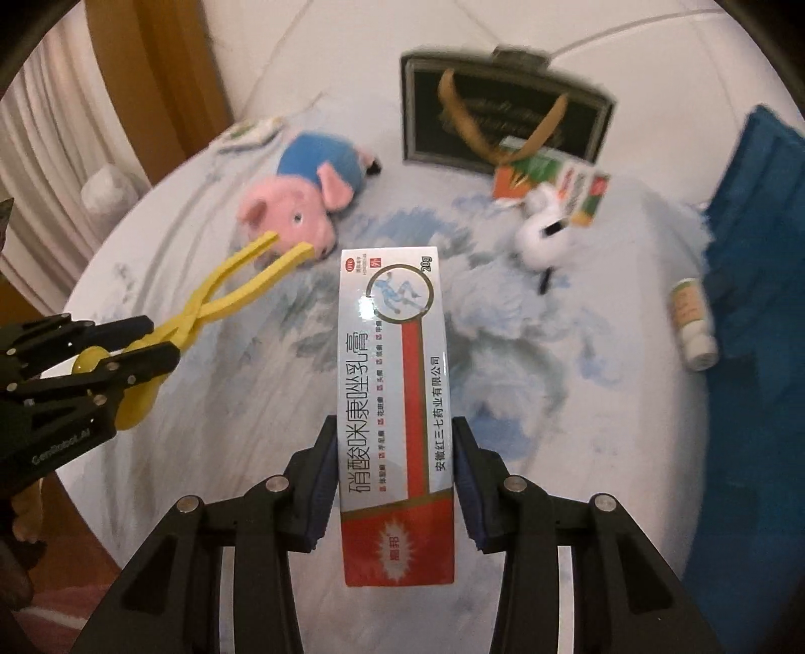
[request] Is the breadth of the long white-and-red cardboard ointment box smaller than 8 centimetres?
a: No
b: Yes
[reply] b
[request] Hey, which is nearer the camera, the long white-and-red cardboard ointment box or the pale blue-and-white patterned cloth?
a: the pale blue-and-white patterned cloth
b: the long white-and-red cardboard ointment box
[reply] b
